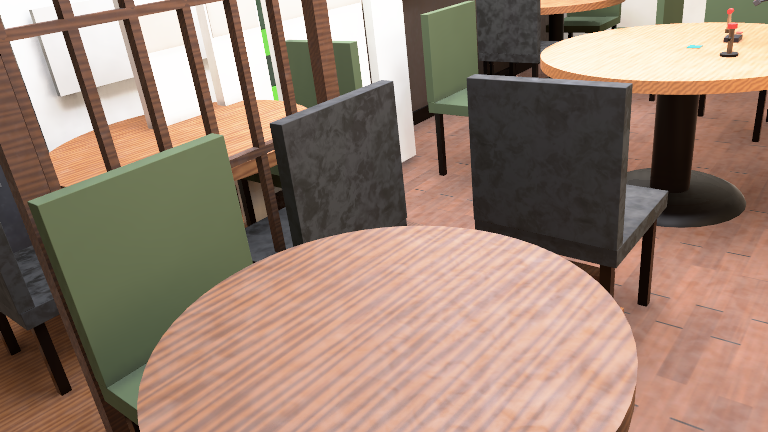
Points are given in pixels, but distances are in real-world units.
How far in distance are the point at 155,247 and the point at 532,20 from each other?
3.470 meters

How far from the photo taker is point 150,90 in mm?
1540

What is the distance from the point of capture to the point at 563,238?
187.4cm

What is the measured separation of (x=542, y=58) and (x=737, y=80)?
877 mm

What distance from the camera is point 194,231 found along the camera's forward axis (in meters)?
1.573

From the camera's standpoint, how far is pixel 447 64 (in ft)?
11.436

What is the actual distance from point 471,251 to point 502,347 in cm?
33.5

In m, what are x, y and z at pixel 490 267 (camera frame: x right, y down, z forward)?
(0.217, 0.105, 1.252)

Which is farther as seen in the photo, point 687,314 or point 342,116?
point 687,314

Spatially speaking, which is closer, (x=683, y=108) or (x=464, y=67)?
(x=683, y=108)

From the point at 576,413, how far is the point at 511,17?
3.892 meters

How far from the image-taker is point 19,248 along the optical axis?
2.633 m

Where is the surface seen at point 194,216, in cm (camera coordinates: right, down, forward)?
(-48.2, 0.1, 156.4)

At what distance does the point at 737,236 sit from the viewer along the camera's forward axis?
2659 millimetres

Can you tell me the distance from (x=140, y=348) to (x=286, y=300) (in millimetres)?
525

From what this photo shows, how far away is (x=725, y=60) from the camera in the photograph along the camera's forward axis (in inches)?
97.12

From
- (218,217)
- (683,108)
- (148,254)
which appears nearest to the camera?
(148,254)

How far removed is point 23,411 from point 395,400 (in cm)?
158.1

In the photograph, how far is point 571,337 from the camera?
40.17 inches

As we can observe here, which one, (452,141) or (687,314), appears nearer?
(687,314)

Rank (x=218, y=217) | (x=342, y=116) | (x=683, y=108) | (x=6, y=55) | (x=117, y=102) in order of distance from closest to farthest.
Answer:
(x=6, y=55), (x=218, y=217), (x=342, y=116), (x=683, y=108), (x=117, y=102)

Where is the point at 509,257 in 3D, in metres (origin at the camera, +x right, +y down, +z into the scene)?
(0.261, 0.086, 1.280)

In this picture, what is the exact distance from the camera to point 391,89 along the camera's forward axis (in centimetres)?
193.9
